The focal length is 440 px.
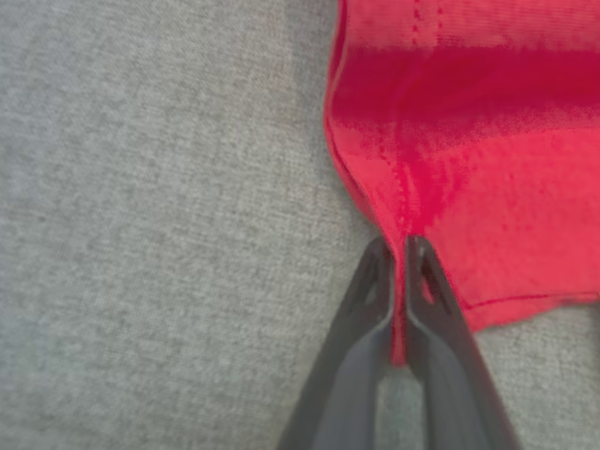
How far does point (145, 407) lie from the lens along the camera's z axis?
0.09 meters

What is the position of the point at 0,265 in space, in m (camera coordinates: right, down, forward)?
(-0.059, 0.008, 0.097)

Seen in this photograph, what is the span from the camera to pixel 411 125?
0.11 metres

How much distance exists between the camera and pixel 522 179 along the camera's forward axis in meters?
0.10

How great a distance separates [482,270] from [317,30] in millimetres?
81

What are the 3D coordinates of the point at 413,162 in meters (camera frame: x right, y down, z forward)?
(0.028, -0.016, 0.105)

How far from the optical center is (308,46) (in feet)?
0.40

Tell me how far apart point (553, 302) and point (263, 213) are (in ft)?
0.24

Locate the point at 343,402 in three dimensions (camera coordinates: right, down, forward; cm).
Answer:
(0.6, 2.6, 6.4)

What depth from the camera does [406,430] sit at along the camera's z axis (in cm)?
8.7

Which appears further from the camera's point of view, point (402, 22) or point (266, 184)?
point (266, 184)

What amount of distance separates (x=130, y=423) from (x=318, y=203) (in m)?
0.06

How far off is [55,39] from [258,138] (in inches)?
2.25

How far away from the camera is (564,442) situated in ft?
0.28

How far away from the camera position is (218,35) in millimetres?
121

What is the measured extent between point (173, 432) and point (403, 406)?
1.79 inches

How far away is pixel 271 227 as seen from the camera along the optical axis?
0.10 meters

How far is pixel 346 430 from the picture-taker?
6.1 centimetres

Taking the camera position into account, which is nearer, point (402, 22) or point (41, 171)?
point (402, 22)

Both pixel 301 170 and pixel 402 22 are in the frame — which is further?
pixel 301 170
